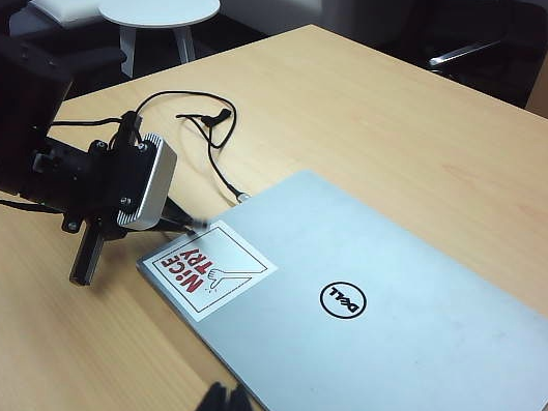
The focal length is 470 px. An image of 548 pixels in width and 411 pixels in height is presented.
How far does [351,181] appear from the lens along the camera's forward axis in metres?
0.574

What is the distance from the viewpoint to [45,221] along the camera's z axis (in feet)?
1.674

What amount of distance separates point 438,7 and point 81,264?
83.29 inches

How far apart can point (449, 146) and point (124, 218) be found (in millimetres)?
455

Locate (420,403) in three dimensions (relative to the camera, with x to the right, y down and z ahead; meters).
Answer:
(0.106, 0.143, 0.338)

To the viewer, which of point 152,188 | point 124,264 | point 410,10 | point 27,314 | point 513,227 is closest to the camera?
point 152,188

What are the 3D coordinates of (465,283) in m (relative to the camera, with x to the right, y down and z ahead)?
(0.173, 0.070, 0.425)

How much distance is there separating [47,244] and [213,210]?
174mm

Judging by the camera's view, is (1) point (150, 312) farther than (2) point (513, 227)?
No

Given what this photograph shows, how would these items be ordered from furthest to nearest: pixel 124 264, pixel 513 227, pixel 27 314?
pixel 513 227, pixel 124 264, pixel 27 314

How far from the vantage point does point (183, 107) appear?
2.324 feet

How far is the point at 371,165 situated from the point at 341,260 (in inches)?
7.77

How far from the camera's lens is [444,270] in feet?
1.431

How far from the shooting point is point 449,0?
2.170 m

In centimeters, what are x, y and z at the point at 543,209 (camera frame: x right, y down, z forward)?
(30.7, 0.5, 54.0)

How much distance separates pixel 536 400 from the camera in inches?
13.44

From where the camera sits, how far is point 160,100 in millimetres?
722

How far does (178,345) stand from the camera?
394mm

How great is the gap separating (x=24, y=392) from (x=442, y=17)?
6.918 feet

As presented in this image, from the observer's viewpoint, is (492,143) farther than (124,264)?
Yes

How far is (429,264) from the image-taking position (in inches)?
17.39

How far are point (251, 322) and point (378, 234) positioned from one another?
164 millimetres

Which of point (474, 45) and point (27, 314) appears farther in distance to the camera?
point (474, 45)
